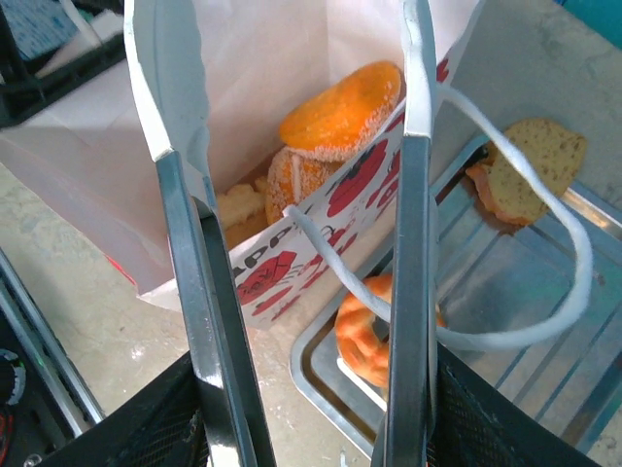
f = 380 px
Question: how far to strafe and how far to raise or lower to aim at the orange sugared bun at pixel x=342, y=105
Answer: 1.8 cm right and 2.7 cm up

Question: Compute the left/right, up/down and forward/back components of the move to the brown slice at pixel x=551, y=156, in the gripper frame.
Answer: 23.9 cm right, 3.7 cm down and 31.0 cm forward

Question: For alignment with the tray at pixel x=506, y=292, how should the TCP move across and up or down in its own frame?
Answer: 19.5 cm right and 16.1 cm down

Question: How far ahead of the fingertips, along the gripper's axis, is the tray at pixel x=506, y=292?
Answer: 24.7 cm

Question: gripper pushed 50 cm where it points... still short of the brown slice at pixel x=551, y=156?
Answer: No

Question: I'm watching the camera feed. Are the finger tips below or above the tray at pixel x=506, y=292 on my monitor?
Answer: Below

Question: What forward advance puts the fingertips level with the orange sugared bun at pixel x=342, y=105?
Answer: 21.1 cm

